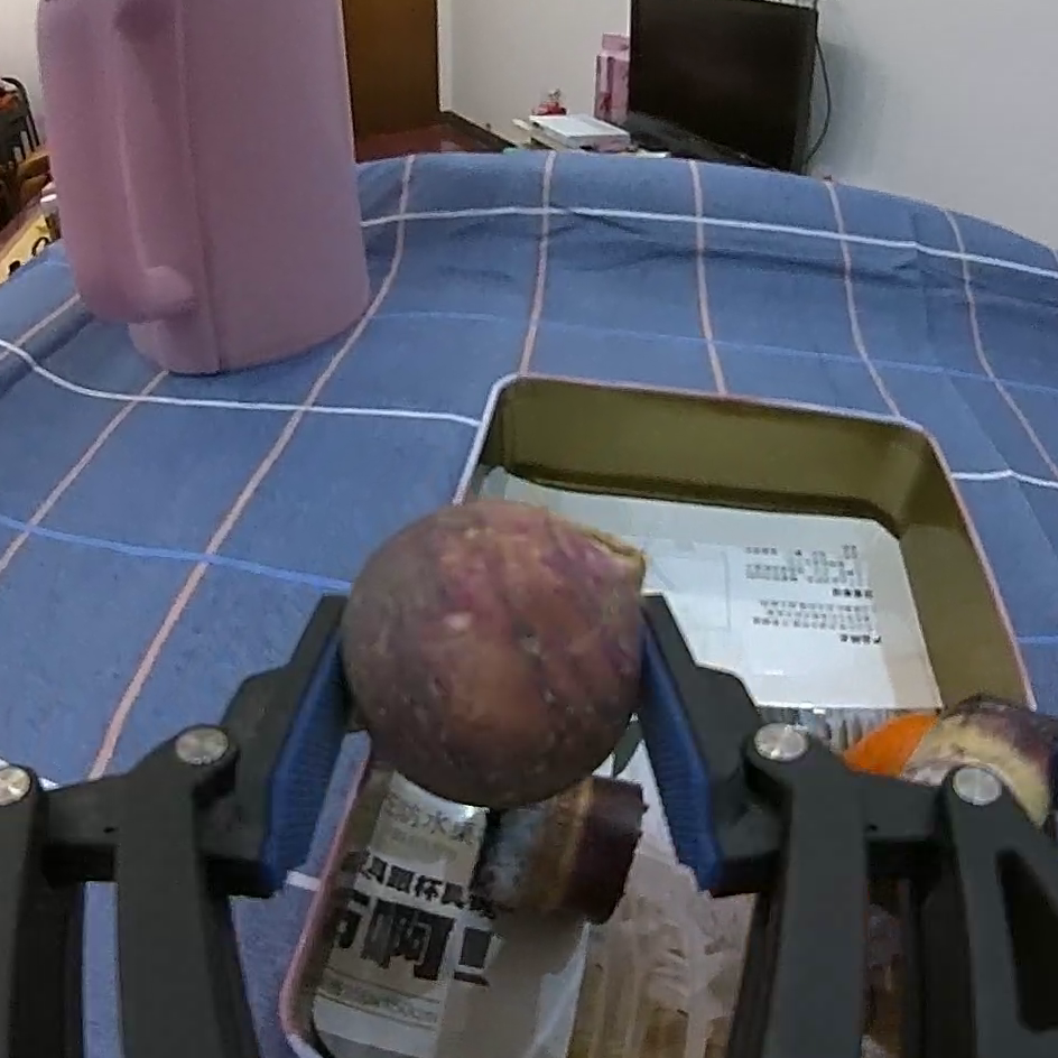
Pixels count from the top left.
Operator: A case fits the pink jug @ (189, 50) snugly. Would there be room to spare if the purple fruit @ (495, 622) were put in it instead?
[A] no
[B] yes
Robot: B
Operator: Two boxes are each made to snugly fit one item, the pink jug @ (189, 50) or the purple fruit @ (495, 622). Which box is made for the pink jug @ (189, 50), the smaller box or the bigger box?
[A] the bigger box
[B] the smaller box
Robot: A
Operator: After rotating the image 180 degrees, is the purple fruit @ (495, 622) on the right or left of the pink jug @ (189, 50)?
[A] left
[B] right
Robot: A
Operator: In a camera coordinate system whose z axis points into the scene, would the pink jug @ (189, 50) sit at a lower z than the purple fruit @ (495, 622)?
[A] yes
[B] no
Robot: B
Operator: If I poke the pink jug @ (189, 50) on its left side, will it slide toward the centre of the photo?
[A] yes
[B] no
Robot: A
